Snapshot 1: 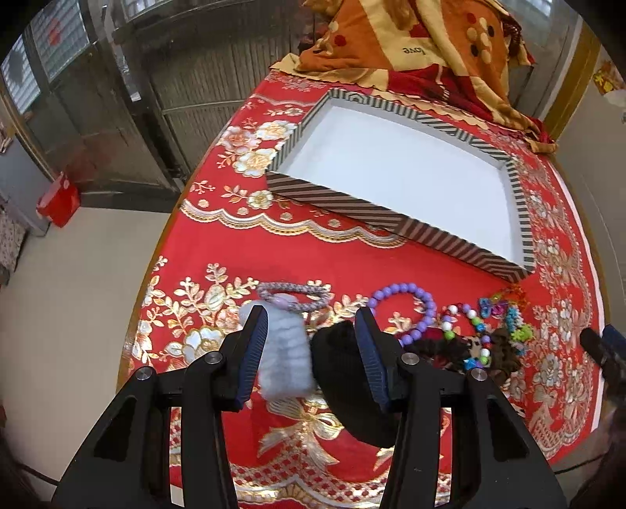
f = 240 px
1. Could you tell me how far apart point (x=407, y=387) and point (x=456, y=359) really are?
13.1 centimetres.
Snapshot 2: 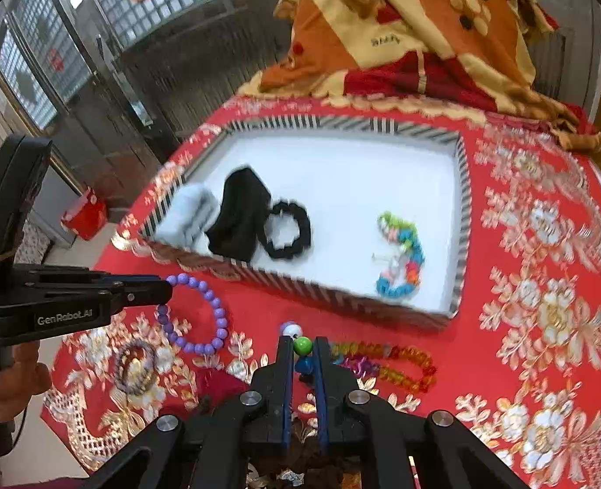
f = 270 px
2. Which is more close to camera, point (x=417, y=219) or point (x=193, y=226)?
Point (x=417, y=219).
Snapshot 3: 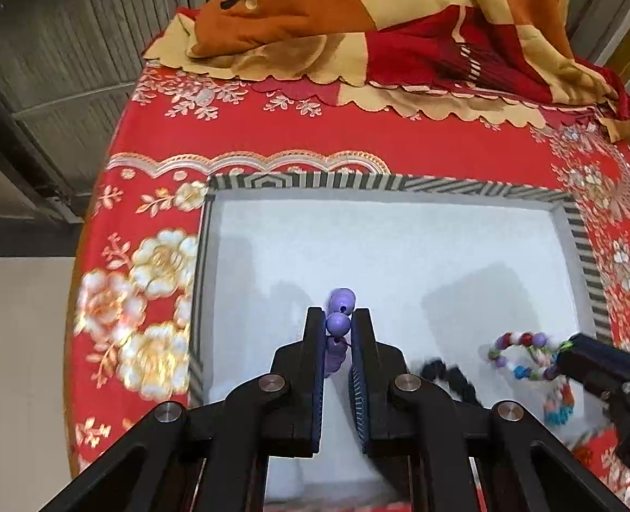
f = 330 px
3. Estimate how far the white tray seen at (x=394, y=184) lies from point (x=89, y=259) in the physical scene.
25.0 centimetres.
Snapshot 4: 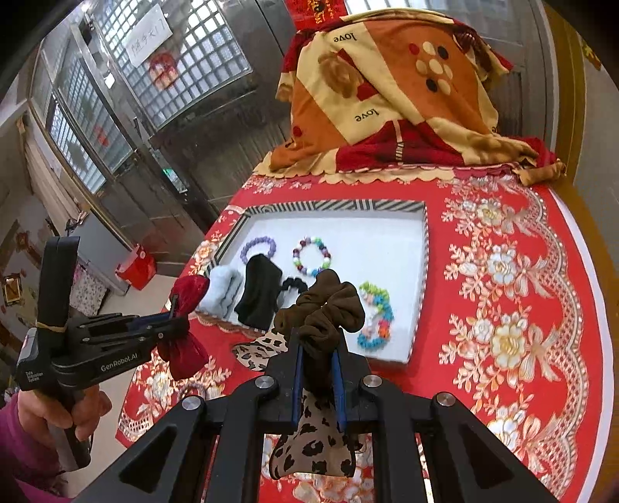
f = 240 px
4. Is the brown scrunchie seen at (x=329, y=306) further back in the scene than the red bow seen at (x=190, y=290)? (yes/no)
No.
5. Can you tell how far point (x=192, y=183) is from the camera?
110.1 centimetres.
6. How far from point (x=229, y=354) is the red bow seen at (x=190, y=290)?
12.8 centimetres.
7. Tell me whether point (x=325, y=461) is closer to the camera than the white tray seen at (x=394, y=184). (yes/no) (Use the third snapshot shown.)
Yes.
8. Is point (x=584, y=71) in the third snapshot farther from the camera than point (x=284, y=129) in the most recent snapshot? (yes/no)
No.
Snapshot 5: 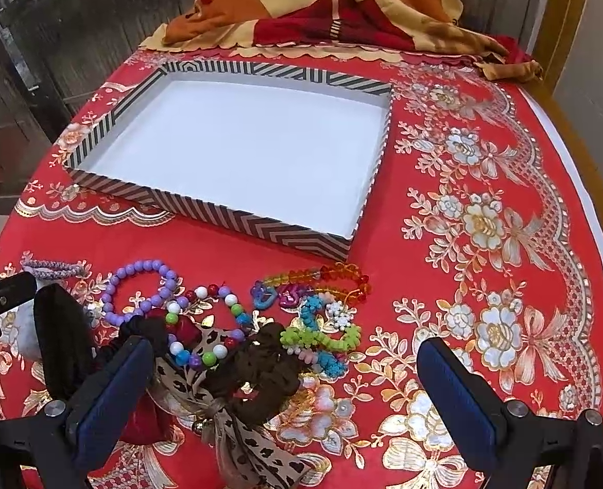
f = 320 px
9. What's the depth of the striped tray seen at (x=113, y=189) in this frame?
27.9 centimetres.
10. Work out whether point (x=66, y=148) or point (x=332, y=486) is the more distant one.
Point (x=66, y=148).
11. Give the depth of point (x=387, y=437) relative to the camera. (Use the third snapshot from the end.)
6.5 centimetres.
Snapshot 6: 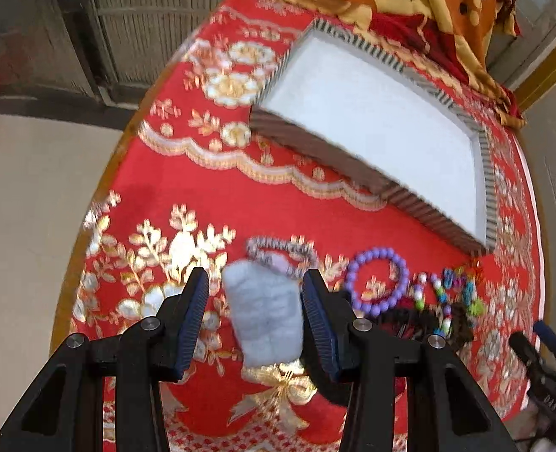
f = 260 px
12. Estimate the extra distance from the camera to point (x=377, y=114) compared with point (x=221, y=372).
11.1 centimetres.
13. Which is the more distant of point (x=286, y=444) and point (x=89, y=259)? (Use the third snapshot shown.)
Point (x=89, y=259).
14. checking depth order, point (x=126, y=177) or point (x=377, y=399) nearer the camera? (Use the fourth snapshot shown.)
Point (x=377, y=399).
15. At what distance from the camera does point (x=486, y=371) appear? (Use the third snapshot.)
22.2 centimetres.
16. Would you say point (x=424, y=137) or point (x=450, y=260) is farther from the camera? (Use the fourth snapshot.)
Point (x=424, y=137).
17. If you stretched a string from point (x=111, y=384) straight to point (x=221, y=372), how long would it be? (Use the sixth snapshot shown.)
9.7 centimetres.
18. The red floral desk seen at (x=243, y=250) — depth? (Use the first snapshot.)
23.8 centimetres.
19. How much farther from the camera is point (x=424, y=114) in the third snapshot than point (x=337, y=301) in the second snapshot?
11.6 centimetres.
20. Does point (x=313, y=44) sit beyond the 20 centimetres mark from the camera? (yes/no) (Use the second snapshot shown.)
Yes.
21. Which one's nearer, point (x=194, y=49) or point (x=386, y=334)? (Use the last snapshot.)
Point (x=386, y=334).
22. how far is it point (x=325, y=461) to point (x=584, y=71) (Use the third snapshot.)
58.4 centimetres.
